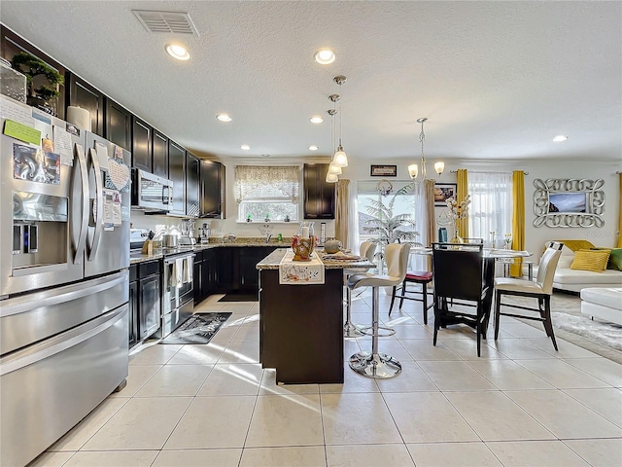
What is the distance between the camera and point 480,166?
5.82m

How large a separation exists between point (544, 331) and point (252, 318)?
3.47 metres

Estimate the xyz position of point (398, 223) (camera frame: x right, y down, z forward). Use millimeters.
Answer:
(1734, -201, 5512)

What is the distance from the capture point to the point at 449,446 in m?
1.51

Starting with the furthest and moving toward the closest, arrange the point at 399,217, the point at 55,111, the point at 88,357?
the point at 399,217, the point at 55,111, the point at 88,357

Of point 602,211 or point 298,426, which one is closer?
point 298,426

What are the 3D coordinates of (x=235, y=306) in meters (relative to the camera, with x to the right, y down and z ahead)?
(-1.14, 1.11, 4.23)

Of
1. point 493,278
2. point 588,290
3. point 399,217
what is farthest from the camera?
point 399,217

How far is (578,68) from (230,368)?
3.99 metres

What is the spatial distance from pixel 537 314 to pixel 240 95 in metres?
4.63

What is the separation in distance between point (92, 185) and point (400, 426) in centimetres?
236

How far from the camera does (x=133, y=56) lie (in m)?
2.29

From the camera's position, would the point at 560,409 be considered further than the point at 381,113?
No

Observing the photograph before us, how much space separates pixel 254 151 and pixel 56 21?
327 cm

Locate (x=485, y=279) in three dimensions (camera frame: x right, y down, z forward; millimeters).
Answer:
(1909, 505, 3061)

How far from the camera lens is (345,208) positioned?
5633 mm

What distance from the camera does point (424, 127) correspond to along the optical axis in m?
3.92

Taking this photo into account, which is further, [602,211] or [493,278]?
[602,211]

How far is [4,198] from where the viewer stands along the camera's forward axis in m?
1.23

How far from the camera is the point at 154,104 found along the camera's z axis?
125 inches

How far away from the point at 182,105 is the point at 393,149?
11.3ft

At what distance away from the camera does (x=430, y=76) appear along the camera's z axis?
2557 millimetres

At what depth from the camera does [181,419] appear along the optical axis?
1728 mm
